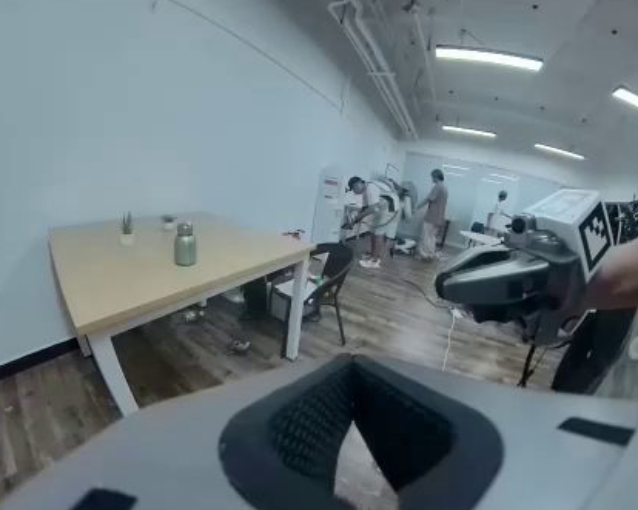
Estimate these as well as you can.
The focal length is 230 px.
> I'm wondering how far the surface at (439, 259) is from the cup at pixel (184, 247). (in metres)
4.44 metres.
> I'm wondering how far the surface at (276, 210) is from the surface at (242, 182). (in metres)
0.58 metres.
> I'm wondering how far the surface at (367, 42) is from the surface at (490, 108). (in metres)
3.97 metres.
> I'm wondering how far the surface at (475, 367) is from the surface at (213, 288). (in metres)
1.78 metres.
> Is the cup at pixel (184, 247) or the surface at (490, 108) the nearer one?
The cup at pixel (184, 247).
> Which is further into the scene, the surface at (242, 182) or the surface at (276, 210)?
The surface at (276, 210).
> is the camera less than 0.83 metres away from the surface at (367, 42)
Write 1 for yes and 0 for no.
0
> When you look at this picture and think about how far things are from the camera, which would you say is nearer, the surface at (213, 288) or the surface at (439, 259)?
The surface at (213, 288).
